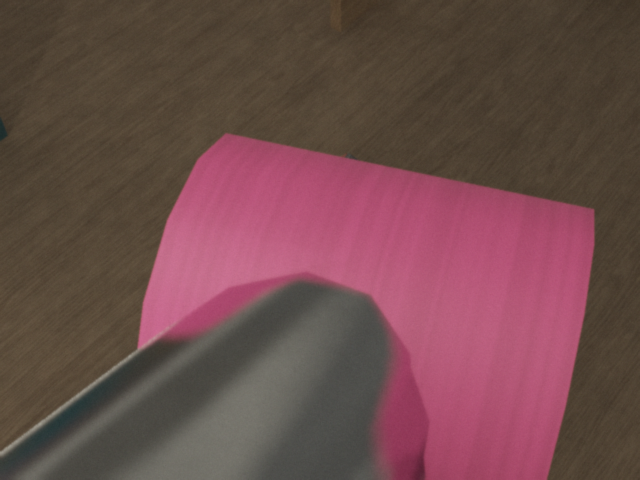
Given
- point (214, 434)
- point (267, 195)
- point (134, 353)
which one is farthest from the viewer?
point (267, 195)

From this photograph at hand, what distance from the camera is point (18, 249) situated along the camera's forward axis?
1.87 metres

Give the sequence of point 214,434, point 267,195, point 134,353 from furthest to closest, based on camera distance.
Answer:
point 267,195 > point 134,353 > point 214,434

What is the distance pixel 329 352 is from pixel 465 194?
7.4 centimetres

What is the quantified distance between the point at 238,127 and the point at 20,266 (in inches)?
22.18

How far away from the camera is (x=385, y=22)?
7.547 ft

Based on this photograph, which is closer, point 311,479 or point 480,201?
point 311,479

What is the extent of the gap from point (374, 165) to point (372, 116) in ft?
6.00

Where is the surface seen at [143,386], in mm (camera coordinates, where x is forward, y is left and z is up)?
(214, 41, -34)

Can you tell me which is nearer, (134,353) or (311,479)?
(311,479)

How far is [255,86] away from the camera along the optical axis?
2162mm

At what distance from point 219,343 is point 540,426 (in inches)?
3.39

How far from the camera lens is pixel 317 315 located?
241 millimetres

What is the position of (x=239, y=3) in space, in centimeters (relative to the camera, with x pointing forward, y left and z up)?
(235.2, 20.4, 59.8)

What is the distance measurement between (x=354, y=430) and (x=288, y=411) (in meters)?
0.02

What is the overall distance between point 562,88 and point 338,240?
200.0 cm

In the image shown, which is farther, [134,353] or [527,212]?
[527,212]

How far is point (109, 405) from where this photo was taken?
0.21 meters

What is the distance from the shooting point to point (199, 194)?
269 millimetres

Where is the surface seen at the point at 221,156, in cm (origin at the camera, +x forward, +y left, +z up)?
(28.2, 3.0, 2.5)

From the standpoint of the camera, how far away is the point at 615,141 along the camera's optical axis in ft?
6.70

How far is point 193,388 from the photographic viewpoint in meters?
0.21

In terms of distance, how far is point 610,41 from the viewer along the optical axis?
2248mm
